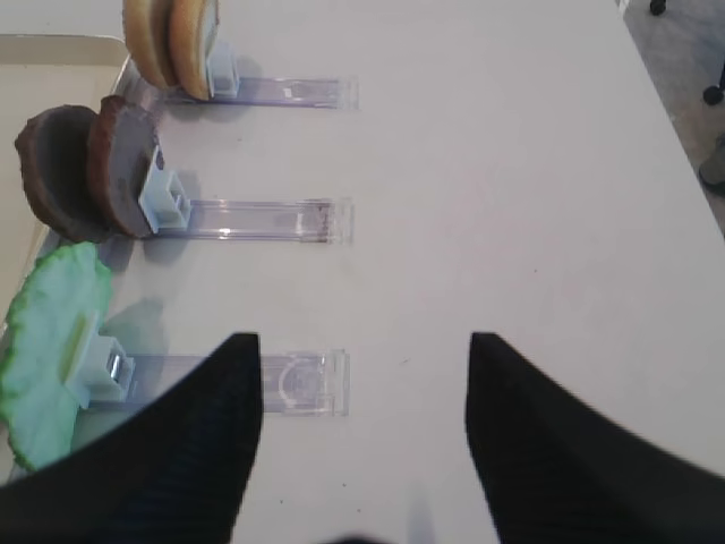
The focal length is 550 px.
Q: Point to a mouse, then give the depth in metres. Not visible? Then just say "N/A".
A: N/A
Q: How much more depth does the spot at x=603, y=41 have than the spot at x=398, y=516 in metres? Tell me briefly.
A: The spot at x=603, y=41 is farther by 0.256m.
